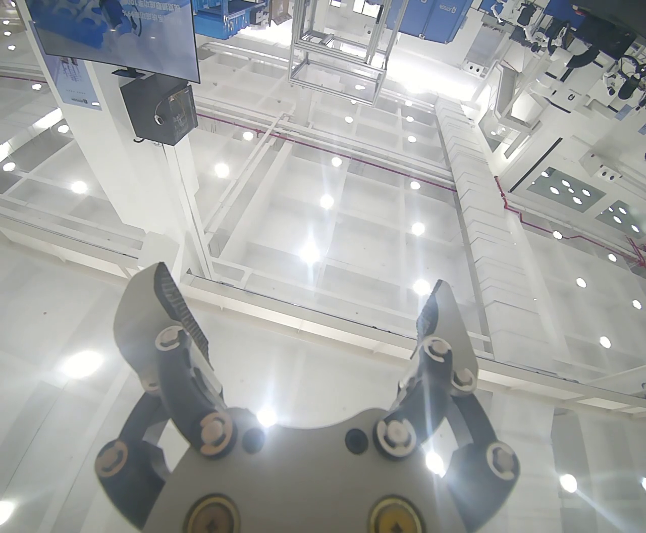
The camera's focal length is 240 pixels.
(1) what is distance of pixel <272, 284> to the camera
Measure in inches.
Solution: 115.5
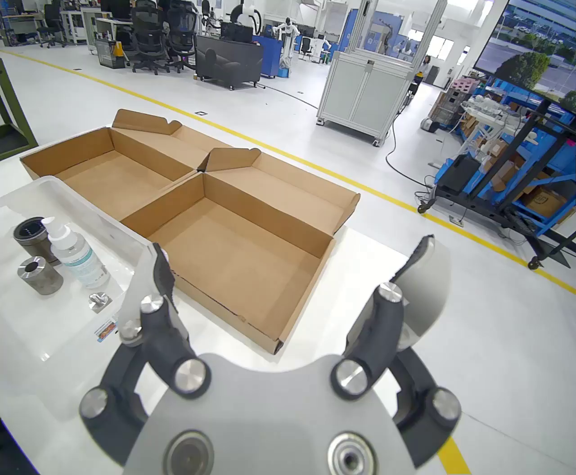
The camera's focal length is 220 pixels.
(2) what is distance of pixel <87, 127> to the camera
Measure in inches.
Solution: 68.6
